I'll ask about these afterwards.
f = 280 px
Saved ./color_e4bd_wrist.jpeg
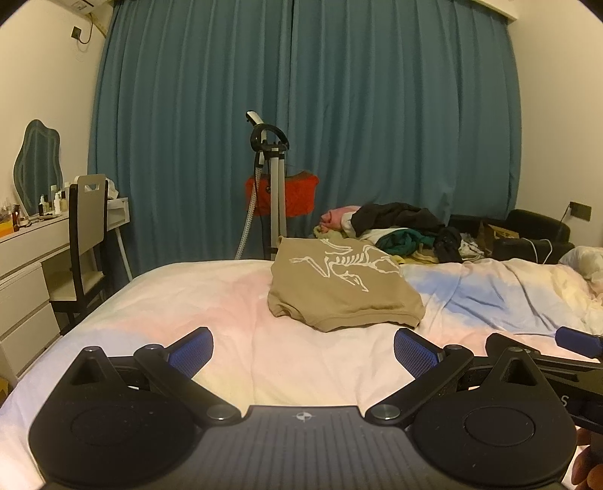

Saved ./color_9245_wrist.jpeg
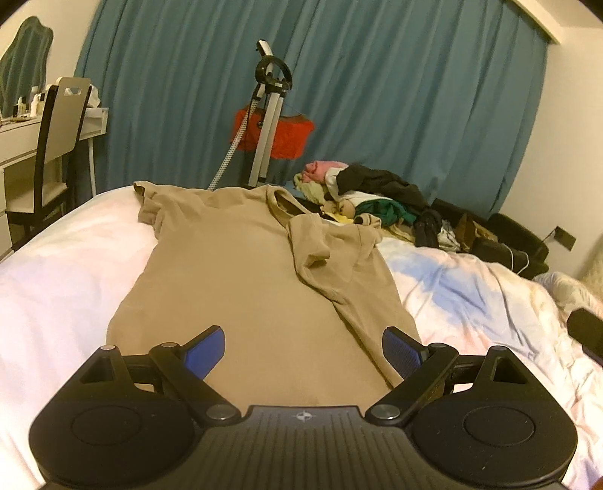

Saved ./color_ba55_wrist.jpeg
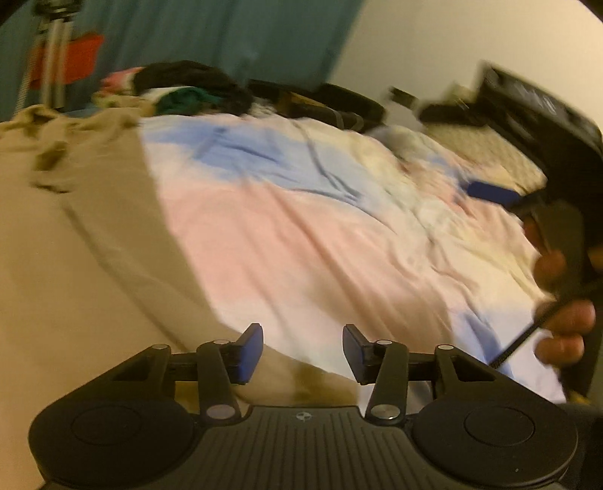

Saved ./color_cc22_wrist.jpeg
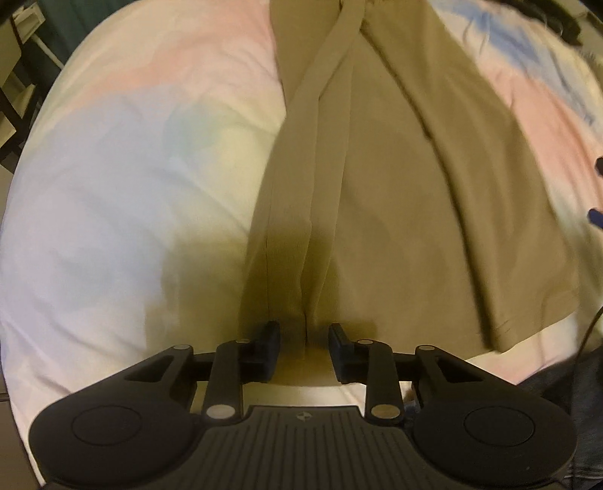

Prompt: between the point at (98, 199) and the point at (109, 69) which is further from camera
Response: It would be the point at (109, 69).

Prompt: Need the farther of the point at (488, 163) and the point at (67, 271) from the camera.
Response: The point at (488, 163) lies farther out.

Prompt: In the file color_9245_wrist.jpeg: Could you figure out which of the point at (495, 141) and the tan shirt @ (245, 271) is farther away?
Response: I think the point at (495, 141).

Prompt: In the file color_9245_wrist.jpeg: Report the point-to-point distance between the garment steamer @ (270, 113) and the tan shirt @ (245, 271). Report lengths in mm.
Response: Roughly 758 millimeters.

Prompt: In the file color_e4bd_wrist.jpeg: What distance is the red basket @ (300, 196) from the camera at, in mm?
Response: Depth: 1276 millimeters.

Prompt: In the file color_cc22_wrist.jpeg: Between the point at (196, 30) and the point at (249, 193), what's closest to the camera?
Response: The point at (249, 193) is nearer.

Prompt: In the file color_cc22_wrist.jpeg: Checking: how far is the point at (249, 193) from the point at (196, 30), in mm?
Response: Looks like 259 millimeters.

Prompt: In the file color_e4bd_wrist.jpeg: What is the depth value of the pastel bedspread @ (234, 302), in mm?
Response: Maybe 529 millimeters.

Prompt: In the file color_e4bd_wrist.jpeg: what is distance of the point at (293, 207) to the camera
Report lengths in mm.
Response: Estimated at 1297 millimeters.

